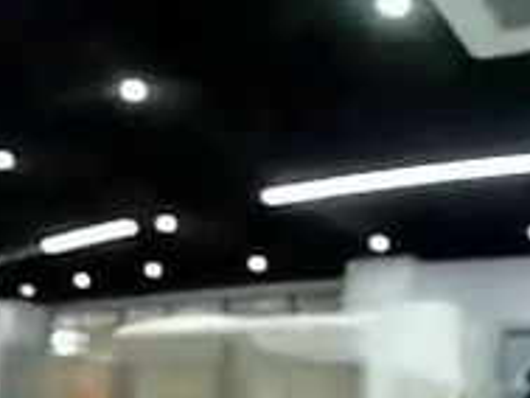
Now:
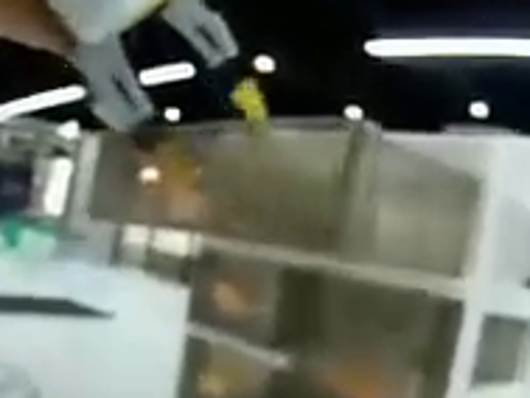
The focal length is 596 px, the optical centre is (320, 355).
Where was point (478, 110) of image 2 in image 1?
[378, 244]
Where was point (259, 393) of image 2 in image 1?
out of view
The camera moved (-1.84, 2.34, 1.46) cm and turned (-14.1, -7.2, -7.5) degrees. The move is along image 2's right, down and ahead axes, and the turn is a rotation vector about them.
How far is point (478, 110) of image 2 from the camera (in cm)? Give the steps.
Match in image 1: (378, 244)
Lens distortion: too large to triangulate
Depth by eye ≈ 512.8 cm
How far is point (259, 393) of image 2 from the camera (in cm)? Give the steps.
Match in image 1: out of view, so can't triangulate
Depth by eye ≈ 41.2 cm
